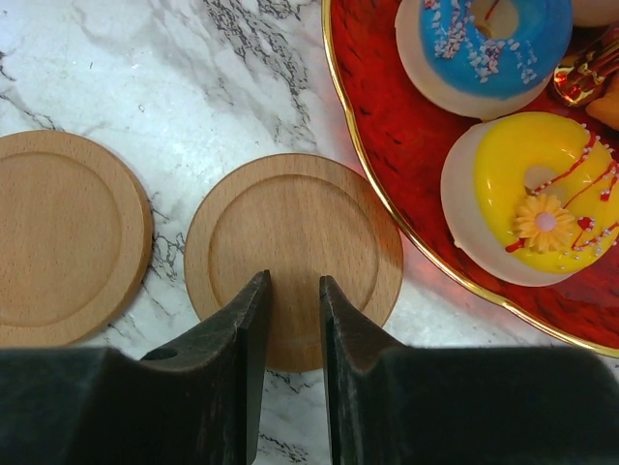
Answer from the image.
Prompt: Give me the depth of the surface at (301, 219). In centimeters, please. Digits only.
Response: 15.9

